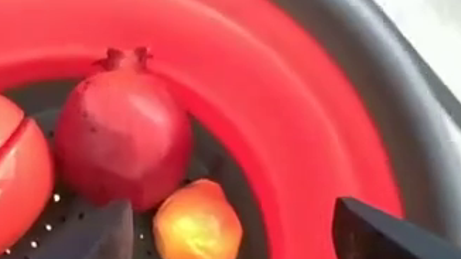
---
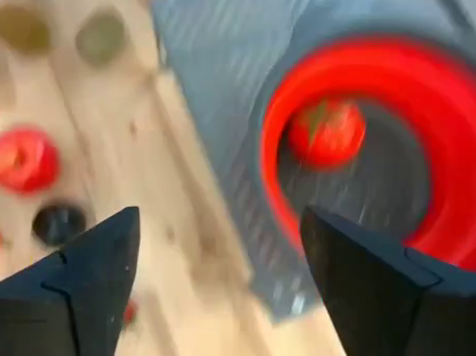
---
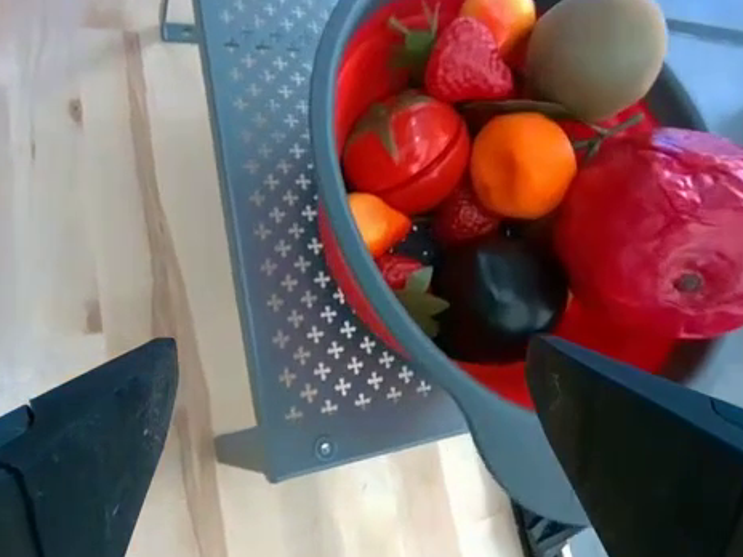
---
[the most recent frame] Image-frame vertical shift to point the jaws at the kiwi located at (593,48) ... up
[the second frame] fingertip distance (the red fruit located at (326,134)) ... 179 mm
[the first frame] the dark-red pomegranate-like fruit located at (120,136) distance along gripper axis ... 37 mm
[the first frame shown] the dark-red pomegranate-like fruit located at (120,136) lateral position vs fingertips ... left 35 mm
